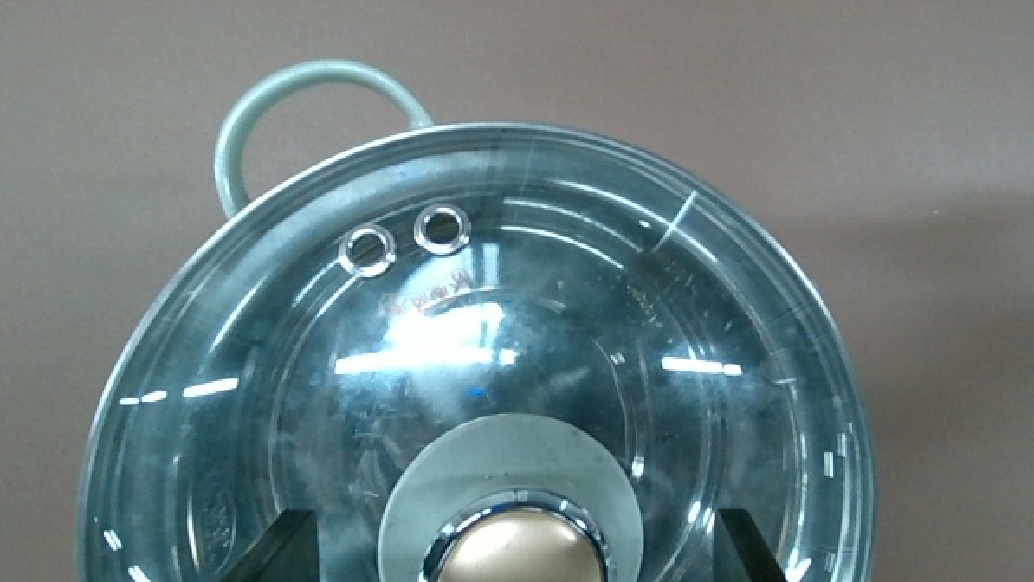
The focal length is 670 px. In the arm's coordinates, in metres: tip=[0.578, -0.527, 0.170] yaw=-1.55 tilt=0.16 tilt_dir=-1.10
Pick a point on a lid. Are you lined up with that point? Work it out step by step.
Lid: pixel (487, 421)
Spot straight below the gripper: (517, 524)
Error right in the image ≈ -0.007 m
Error up in the image ≈ 0.023 m
Image right, in the arm's axes = (cos(yaw), sin(yaw)) = (cos(-1.55), sin(-1.55)) = (0.021, -1.000)
Image up, in the arm's axes = (-sin(yaw), cos(yaw)) = (1.000, 0.021)
Move = error right × image right + error up × image up = -0.007 × (0.021, -1.000) + 0.023 × (1.000, 0.021) = (0.023, 0.007) m
New position = tip + move = (0.578, -0.527) + (0.023, 0.007) = (0.601, -0.520) m
Distance to move = √(0.023² + 0.007²) = 0.024 m
Lined up (within 0.02 m)? 0.024 ≥ 0.02, so no
